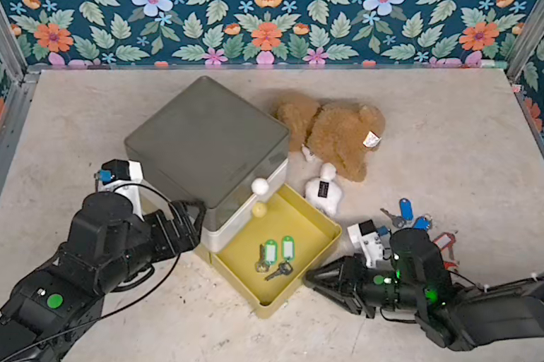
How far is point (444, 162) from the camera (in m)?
1.077
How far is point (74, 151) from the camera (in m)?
1.079
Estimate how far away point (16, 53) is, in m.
1.228
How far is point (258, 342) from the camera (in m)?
0.842
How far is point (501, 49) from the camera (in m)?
1.235
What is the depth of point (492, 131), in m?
1.126
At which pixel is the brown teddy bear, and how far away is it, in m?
(338, 134), 0.970 m
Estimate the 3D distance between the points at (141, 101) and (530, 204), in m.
0.831
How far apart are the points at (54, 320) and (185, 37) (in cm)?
78.2
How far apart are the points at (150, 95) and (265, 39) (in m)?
0.298
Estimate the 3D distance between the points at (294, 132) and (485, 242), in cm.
40.9
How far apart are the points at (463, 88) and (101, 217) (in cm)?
94.3
